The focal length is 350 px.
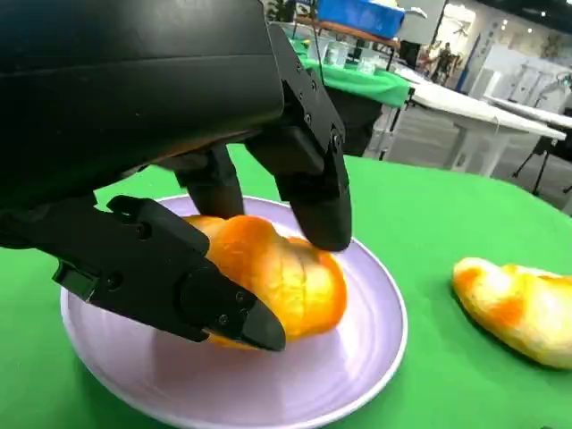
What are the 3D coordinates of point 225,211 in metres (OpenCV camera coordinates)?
(-0.034, -0.002, 0.184)

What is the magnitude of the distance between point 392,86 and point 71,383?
981 millimetres

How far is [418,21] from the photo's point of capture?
3.532ft

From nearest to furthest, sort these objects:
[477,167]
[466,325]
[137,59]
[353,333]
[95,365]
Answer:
[137,59], [95,365], [353,333], [466,325], [477,167]

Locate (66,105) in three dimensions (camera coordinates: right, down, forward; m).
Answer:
(-0.036, -0.018, 0.056)

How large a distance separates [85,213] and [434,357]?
0.714 ft

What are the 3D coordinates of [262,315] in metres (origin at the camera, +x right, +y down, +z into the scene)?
(-0.010, 0.035, 0.122)

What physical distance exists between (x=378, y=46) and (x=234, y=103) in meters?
1.091

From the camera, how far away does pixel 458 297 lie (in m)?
0.274

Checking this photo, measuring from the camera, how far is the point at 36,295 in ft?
0.645

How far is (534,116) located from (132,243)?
2817 millimetres

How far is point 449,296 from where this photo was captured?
0.282 m

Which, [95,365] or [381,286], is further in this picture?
[381,286]

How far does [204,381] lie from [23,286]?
0.401 ft

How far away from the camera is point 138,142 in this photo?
0.064 m

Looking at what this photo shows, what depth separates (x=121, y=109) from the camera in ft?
0.200

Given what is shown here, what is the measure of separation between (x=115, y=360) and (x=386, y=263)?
219 mm

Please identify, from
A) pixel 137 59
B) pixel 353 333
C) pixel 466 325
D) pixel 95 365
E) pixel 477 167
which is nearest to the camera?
pixel 137 59

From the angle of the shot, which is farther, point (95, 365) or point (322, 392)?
point (322, 392)

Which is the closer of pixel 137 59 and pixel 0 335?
pixel 137 59

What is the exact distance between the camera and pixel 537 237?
43.4cm

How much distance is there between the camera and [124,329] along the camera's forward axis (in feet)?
0.606

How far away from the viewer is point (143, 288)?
0.090 metres
